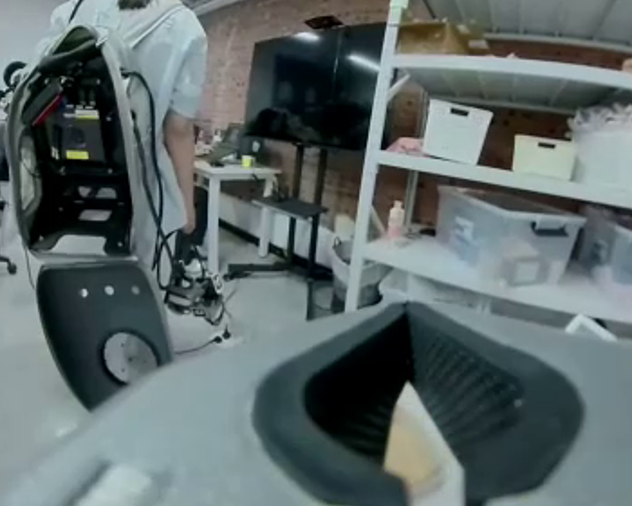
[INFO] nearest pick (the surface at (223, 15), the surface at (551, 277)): The surface at (551, 277)
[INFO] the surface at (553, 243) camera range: 0.764 m
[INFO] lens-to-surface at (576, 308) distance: 0.714 m
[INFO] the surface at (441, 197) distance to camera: 1.220 m
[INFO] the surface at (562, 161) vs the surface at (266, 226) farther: The surface at (266, 226)
